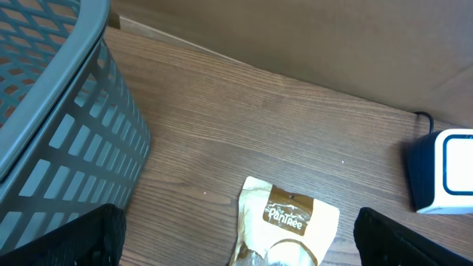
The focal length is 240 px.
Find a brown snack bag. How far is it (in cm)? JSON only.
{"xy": [288, 222], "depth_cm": 35.7}
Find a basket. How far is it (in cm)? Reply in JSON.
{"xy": [75, 132], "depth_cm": 18.6}
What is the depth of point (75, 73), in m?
0.152
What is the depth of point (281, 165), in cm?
41.2
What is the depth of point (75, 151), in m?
0.194
